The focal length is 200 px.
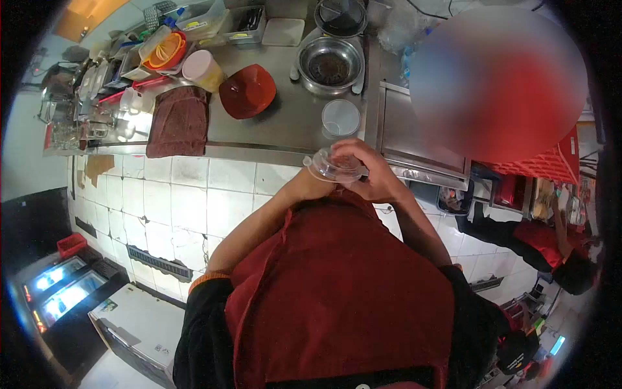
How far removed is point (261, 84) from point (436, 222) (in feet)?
5.700

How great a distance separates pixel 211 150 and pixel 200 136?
0.246 feet

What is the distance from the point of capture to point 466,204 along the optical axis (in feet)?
3.511

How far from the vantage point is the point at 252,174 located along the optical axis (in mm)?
1446

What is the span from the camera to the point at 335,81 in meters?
0.572

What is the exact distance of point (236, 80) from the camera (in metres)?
0.523

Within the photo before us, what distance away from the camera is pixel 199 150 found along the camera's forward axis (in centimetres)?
58.5

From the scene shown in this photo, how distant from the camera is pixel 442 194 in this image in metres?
1.037

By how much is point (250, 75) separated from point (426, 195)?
154.2 centimetres

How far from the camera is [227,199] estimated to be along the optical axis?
148.7 cm

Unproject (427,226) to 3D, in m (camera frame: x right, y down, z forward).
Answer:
(0.245, 0.063, 0.350)

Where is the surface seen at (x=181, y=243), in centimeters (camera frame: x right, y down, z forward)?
(-113.9, 43.3, 152.1)

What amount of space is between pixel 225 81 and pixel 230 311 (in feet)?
2.045

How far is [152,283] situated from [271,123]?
2.166 meters

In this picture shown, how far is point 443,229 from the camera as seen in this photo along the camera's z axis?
1.505 meters

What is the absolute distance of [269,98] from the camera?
533 mm

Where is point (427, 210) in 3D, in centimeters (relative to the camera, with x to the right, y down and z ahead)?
(105.2, 12.7, 151.2)

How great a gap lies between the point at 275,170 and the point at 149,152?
952mm
